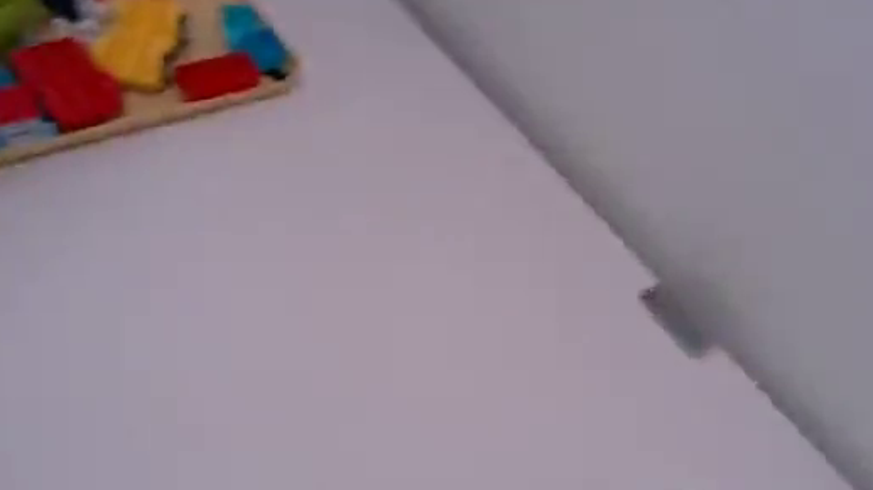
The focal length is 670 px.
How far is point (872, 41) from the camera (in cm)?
37.7
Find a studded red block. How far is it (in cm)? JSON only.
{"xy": [76, 93], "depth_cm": 51.5}
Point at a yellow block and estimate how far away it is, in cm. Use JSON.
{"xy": [134, 51], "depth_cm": 55.6}
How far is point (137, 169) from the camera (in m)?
0.516
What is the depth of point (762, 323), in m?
0.503
